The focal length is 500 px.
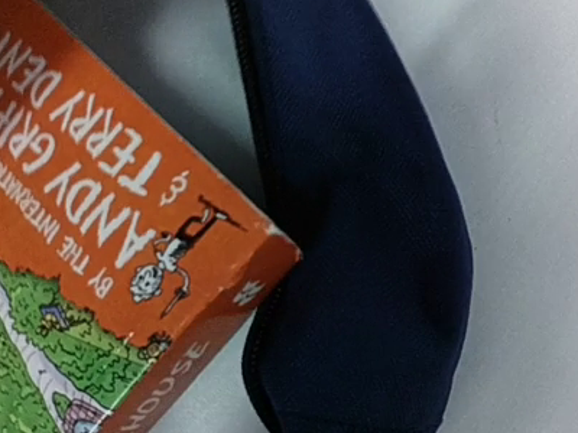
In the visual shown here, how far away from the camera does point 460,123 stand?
0.161 meters

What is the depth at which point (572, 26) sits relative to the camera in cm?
16.8

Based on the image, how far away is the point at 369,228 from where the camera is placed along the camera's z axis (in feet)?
0.417

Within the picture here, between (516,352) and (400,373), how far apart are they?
1.88 inches

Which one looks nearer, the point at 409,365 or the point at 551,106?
the point at 409,365

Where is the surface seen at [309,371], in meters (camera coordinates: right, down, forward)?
(0.005, 0.038, 0.118)

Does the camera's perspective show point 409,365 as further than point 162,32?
No

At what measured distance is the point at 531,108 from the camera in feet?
0.527

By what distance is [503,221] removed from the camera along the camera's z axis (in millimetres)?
152

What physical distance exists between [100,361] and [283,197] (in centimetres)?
6.2

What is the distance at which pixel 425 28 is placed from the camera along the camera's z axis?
17.1cm

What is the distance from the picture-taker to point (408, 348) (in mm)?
122

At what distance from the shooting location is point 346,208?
12.8 centimetres

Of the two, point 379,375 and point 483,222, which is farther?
point 483,222

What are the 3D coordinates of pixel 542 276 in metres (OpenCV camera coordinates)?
(0.082, 0.019, 0.146)

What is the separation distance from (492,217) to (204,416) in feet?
0.366

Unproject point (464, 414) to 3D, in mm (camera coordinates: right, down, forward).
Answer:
(53, 61, 138)

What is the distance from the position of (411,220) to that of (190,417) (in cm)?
9.0

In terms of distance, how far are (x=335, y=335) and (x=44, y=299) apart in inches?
2.81

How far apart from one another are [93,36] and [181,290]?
0.122 meters

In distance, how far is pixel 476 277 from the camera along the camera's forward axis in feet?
0.485
